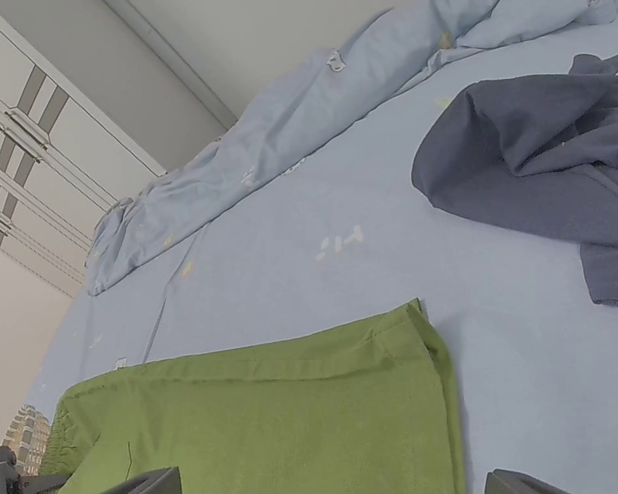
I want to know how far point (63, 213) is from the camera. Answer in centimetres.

Approx. 148.2 centimeters

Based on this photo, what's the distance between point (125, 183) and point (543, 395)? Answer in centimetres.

Approx. 151.5 centimeters

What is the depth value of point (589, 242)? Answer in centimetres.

Approx. 15.8 centimeters

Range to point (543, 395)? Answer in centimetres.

Approx. 13.2 centimeters

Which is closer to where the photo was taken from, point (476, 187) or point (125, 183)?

Point (476, 187)

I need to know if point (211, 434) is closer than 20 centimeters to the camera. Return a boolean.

False

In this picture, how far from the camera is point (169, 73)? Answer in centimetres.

Approx. 143.3 centimeters

